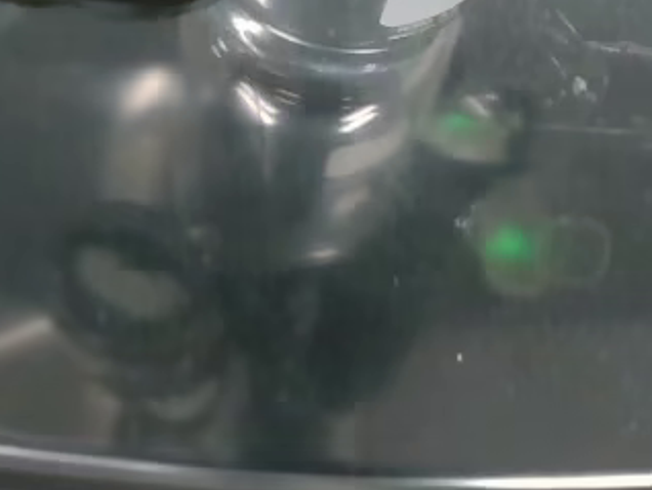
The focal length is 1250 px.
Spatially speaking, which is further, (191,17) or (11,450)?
(191,17)

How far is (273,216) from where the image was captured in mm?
193

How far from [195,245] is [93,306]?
0.058 feet

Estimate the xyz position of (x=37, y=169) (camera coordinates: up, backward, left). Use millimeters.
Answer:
(11, -190, 43)

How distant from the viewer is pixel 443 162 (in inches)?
7.81

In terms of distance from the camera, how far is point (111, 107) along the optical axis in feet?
0.635

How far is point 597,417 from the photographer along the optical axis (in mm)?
190

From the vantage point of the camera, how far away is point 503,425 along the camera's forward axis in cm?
18.8

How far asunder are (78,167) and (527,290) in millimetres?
72

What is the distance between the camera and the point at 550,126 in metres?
0.202

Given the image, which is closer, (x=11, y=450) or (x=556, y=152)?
(x=11, y=450)

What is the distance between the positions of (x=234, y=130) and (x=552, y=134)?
0.168 feet

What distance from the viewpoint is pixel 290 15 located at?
0.648 feet

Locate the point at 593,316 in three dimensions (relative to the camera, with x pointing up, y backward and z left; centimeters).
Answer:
(-1.1, -19.4, -4.2)

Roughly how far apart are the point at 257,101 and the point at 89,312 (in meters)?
0.042

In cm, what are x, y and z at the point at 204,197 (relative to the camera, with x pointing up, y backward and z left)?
(0.7, -19.2, 1.9)

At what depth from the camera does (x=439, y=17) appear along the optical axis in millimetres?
203

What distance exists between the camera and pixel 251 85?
0.647 feet

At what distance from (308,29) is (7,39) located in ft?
0.152
